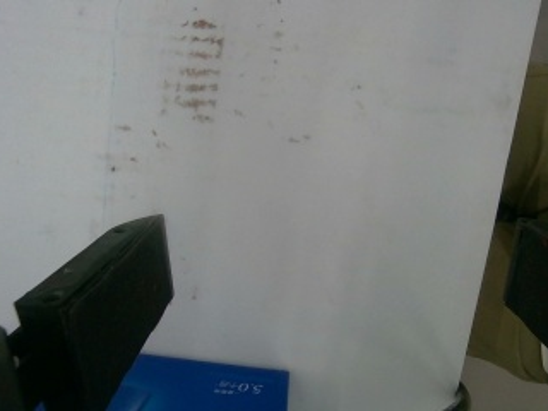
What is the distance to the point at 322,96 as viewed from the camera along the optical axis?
0.268m

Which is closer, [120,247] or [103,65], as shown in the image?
[120,247]

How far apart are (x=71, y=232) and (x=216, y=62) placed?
166 mm

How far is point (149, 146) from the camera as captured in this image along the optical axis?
27.8 centimetres

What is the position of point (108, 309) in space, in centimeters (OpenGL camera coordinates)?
(-3.1, -1.9, -7.1)

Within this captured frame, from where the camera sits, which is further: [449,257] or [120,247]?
[449,257]

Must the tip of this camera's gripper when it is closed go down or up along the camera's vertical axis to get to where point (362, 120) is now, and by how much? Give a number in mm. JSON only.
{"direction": "up", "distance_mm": 70}

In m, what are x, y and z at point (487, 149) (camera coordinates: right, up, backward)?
(0.158, 0.041, -0.265)

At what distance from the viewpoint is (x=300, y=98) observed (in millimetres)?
269

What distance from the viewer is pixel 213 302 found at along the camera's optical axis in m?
0.288

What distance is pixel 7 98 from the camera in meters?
0.281

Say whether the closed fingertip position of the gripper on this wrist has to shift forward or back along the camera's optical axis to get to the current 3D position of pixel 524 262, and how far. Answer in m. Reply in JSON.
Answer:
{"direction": "back", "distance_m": 0.031}

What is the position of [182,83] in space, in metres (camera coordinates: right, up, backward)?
(-0.065, 0.088, -0.272)

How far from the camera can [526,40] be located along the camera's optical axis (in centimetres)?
25.4

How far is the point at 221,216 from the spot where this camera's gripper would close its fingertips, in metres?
0.177

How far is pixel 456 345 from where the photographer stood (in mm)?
281

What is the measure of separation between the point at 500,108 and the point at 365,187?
115 mm

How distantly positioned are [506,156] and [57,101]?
1.088ft

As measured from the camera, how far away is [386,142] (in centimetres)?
26.8

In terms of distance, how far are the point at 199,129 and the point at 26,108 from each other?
0.126 meters

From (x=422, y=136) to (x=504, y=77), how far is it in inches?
2.87

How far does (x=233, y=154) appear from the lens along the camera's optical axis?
27.6cm

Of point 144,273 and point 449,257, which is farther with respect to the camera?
point 449,257

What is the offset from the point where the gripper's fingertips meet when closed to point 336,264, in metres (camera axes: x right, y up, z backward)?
(0.030, -0.037, -0.167)

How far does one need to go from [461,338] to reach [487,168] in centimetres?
13.3
